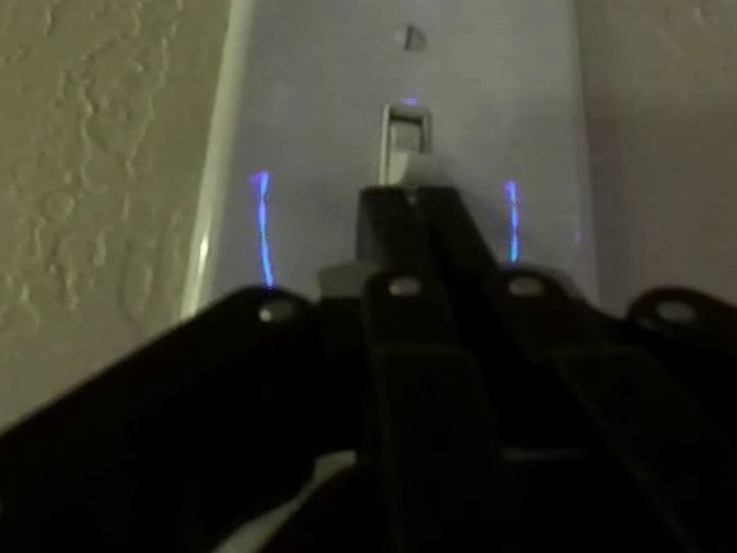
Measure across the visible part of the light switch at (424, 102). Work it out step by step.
Real size ~ 8.2 cm
Edge pixels: (213, 110), (583, 97)
Size in pixels = sqrt((583 - 213)**2 + (110 - 97)**2) = 370 px
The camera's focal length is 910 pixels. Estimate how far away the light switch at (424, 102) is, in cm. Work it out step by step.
Depth = focal length * real size / size in pixels = 910 * 8.2 / 370 = 20.2 cm
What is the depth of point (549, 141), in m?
0.195
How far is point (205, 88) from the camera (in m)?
0.194
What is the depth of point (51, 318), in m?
0.167
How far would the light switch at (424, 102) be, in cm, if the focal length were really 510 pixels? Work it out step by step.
Depth = focal length * real size / size in pixels = 510 * 8.2 / 370 = 11.3 cm
